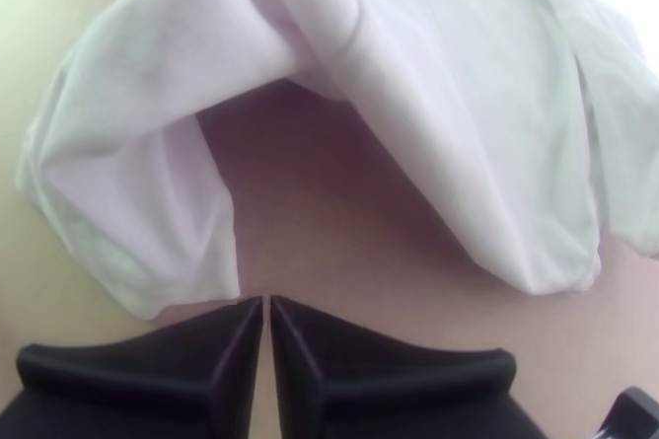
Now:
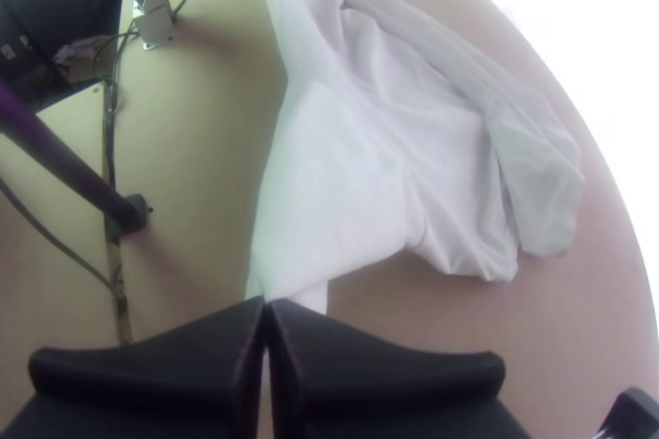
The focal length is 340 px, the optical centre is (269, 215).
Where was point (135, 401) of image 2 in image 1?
on the gripper
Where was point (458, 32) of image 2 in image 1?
out of view
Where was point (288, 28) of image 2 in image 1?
out of view
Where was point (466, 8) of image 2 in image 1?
out of view
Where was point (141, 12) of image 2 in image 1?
out of view
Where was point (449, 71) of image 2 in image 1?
out of view
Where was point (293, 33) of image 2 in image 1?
out of view
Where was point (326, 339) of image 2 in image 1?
on the gripper
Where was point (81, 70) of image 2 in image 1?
hidden
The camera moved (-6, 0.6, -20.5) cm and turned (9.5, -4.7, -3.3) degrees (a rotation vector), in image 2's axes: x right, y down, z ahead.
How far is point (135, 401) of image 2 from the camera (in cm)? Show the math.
Match in image 1: it moves with the camera, so can't triangulate
Estimated depth ≈ 3.6 cm
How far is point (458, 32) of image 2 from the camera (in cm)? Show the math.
Match in image 1: out of view, so can't triangulate
Estimated depth ≈ 46.0 cm
